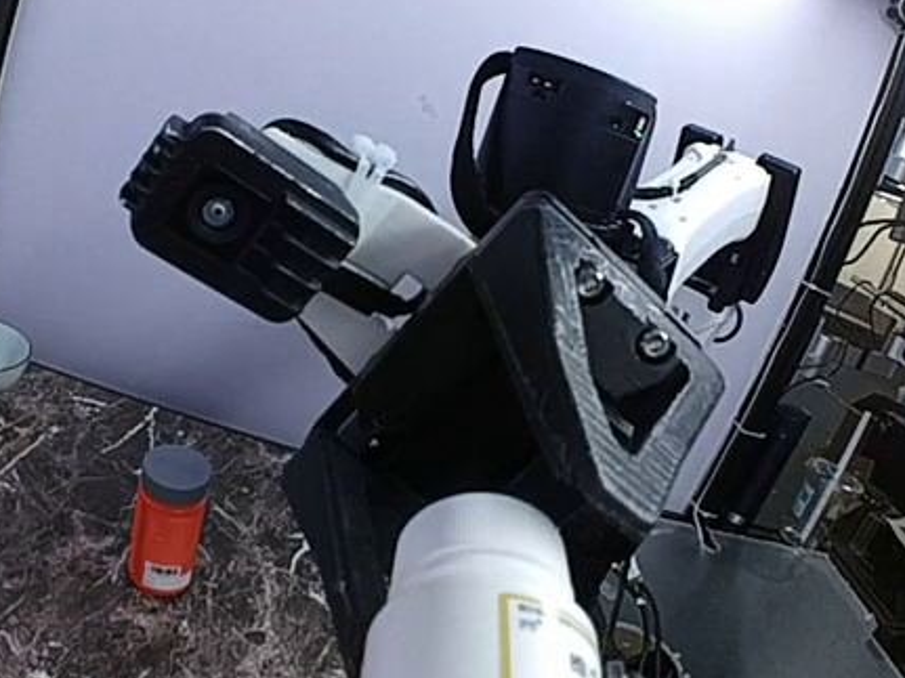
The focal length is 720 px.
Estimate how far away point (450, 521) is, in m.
0.105
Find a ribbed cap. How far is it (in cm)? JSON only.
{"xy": [500, 523], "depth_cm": 10.4}
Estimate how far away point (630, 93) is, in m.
0.235
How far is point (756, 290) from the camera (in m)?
0.521
